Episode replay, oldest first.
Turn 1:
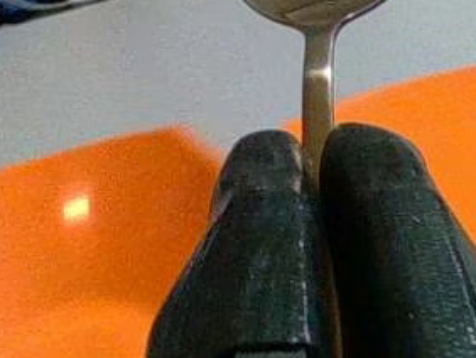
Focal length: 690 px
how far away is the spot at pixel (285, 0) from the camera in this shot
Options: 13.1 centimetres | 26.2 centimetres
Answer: 13.1 centimetres
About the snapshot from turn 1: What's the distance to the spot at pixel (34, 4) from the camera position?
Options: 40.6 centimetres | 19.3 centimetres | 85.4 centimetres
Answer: 85.4 centimetres
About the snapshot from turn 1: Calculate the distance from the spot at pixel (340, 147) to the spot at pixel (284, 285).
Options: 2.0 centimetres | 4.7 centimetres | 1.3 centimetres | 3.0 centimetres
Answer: 3.0 centimetres
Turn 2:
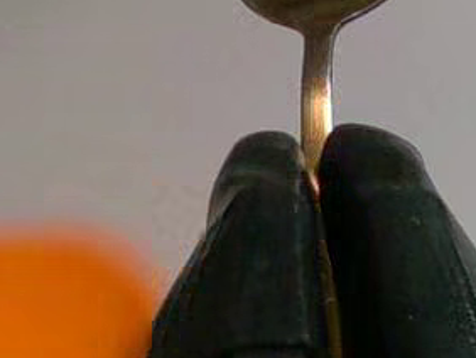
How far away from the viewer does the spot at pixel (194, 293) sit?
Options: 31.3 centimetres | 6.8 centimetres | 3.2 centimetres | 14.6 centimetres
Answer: 6.8 centimetres
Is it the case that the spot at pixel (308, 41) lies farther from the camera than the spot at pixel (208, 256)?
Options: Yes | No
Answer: Yes
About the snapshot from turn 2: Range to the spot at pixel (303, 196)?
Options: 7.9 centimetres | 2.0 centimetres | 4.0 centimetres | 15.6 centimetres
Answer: 7.9 centimetres
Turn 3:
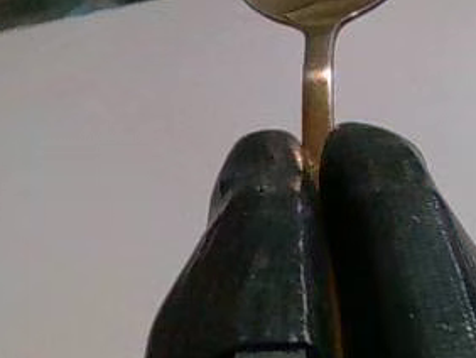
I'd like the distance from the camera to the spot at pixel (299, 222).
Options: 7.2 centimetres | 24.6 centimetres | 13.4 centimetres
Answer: 7.2 centimetres
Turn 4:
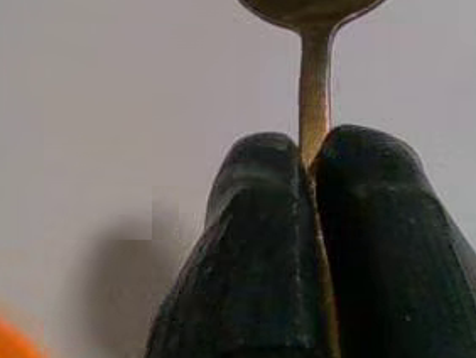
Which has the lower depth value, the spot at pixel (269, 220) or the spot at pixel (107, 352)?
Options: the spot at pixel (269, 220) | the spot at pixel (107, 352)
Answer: the spot at pixel (269, 220)
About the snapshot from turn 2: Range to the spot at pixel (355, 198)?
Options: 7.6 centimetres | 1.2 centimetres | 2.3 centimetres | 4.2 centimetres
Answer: 7.6 centimetres
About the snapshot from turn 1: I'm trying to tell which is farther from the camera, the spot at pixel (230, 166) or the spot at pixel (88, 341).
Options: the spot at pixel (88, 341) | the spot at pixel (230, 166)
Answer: the spot at pixel (88, 341)
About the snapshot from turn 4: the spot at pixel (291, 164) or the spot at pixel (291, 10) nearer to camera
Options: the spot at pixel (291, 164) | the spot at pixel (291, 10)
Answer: the spot at pixel (291, 164)
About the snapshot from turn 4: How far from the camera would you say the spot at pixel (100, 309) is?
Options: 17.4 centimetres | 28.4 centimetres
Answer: 17.4 centimetres
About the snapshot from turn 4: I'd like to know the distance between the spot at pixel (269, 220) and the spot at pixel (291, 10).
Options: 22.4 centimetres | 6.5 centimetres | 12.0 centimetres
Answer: 6.5 centimetres
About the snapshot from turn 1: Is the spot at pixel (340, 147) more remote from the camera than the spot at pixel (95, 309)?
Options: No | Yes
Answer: No
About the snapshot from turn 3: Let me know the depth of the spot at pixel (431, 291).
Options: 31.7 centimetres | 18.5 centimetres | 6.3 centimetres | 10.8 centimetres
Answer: 6.3 centimetres
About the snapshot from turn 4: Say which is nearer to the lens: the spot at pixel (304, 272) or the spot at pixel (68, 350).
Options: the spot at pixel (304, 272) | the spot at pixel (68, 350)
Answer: the spot at pixel (304, 272)
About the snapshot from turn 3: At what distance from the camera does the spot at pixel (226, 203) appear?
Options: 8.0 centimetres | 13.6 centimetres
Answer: 8.0 centimetres
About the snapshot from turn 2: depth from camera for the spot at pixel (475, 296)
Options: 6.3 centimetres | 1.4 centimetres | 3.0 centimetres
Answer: 6.3 centimetres
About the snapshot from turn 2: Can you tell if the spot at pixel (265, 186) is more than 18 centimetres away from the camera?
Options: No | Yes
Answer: No
